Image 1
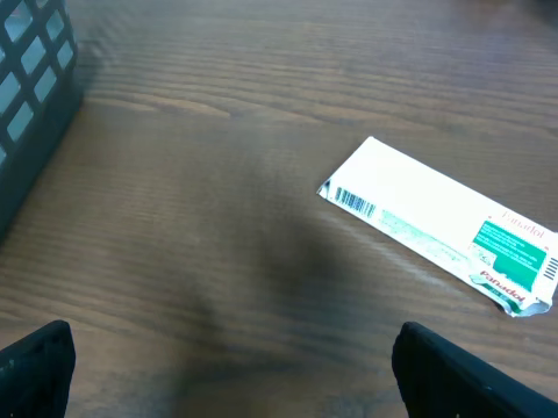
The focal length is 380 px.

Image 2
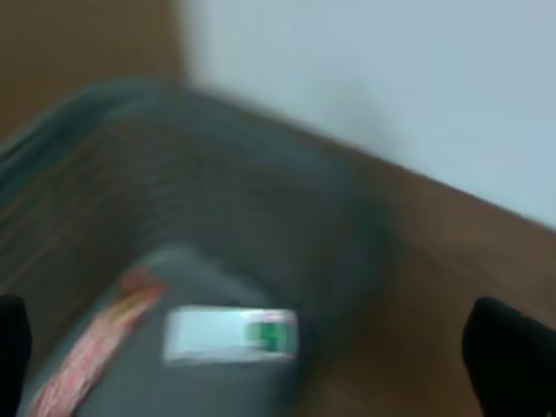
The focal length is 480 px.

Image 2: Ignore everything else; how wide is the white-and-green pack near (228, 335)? 5.8 cm
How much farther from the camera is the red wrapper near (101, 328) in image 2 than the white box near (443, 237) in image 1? 31.6 cm
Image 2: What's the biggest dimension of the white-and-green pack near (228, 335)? 14.7 cm
